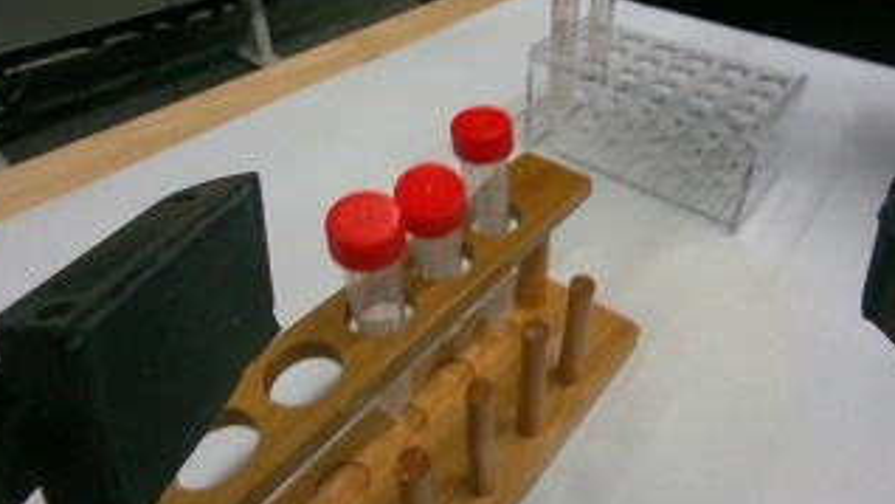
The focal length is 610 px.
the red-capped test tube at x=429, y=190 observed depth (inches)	7.0
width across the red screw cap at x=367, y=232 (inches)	0.8
